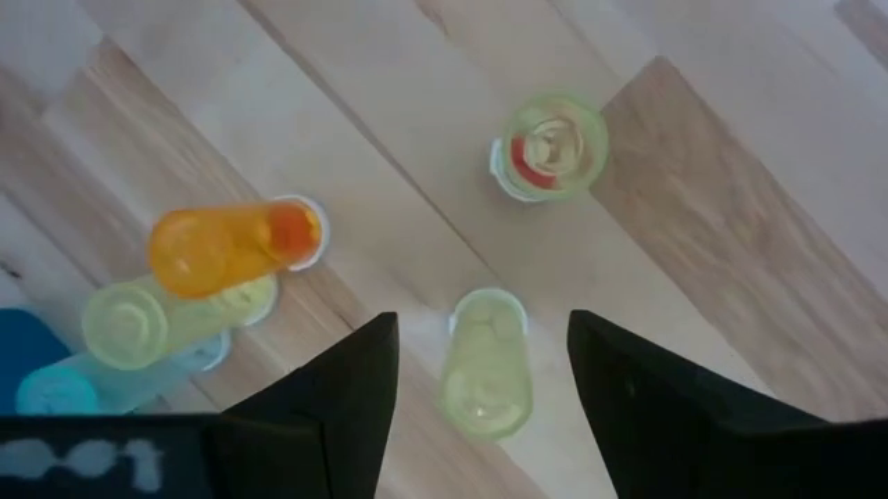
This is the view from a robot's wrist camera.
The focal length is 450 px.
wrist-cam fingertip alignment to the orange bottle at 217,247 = 6.5 cm to the left / 2.0 cm up.
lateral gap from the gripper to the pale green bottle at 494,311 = 0.6 cm to the right.
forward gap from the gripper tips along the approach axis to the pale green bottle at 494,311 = 4.1 cm.
